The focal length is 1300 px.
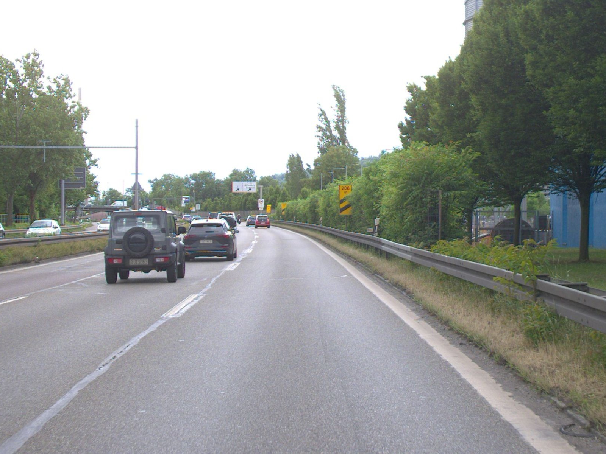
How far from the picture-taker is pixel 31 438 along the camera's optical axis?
8884 mm

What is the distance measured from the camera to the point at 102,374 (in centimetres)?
1235

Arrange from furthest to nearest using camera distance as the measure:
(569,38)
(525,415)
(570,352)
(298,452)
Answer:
1. (569,38)
2. (570,352)
3. (525,415)
4. (298,452)

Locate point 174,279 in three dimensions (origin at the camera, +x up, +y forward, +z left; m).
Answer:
(-1.16, 28.98, 2.87)

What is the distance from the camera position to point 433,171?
32.2m

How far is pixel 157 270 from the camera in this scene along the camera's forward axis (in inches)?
1151

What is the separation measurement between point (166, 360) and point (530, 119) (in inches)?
1211

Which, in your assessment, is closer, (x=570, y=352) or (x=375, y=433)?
(x=375, y=433)

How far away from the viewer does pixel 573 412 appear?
31.3ft

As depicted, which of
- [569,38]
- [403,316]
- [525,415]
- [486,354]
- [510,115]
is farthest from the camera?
[510,115]

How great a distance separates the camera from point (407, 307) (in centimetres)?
2048

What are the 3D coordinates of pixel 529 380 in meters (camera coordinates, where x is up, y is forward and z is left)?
(-1.30, 11.02, -1.93)

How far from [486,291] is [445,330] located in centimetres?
215

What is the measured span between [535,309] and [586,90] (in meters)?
17.0

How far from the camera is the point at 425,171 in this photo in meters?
32.3

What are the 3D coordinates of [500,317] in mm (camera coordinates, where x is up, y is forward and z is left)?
(-1106, 15899, -2427)

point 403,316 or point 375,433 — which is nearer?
point 375,433

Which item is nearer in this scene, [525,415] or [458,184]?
[525,415]

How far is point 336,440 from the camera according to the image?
8.71 m

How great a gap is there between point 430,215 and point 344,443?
23.6 metres

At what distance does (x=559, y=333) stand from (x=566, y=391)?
2215mm

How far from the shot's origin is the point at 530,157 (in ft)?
152

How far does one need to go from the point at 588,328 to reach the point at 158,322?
308 inches
